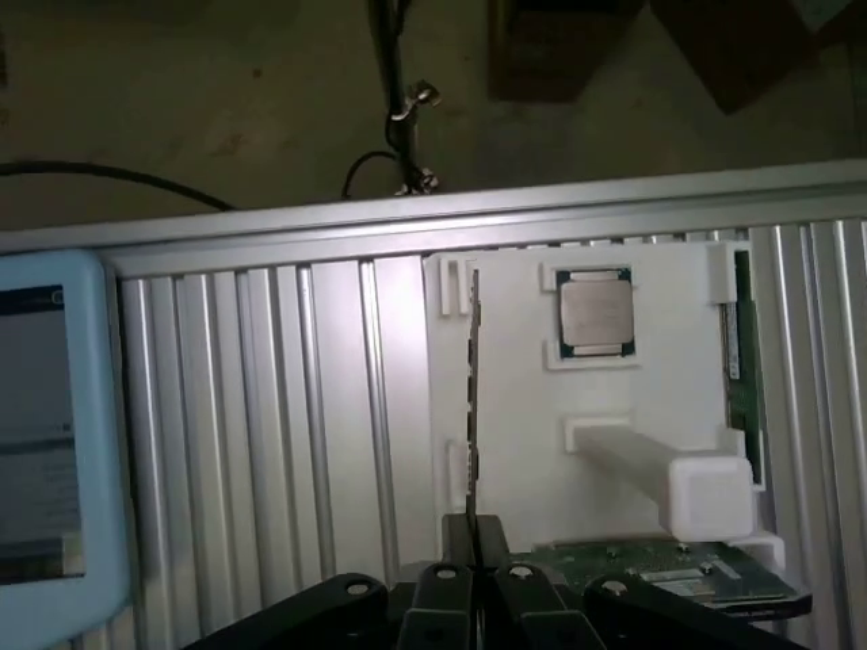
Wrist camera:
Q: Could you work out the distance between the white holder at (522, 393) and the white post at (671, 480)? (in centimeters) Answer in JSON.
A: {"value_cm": 14.3}
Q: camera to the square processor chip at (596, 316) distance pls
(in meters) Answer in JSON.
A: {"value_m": 0.315}
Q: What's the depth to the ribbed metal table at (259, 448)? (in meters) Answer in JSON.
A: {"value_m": 0.332}
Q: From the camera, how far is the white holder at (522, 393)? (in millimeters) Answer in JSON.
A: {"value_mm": 326}
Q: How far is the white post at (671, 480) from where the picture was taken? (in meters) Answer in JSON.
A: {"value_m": 0.187}
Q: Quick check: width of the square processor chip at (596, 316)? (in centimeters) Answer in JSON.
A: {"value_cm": 4.4}
